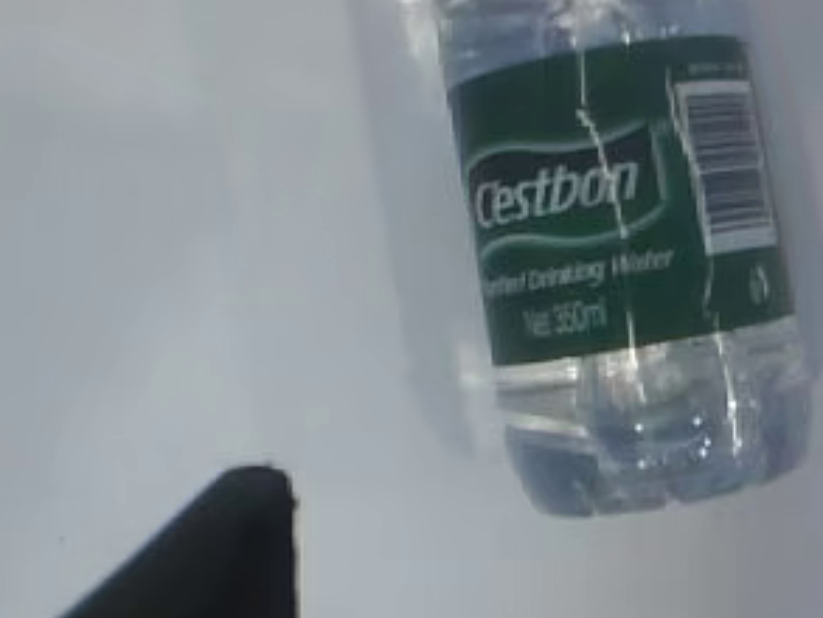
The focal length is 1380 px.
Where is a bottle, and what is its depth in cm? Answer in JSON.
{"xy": [647, 355], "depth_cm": 24.1}
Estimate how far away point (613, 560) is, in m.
0.29
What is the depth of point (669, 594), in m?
0.29
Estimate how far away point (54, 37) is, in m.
0.29
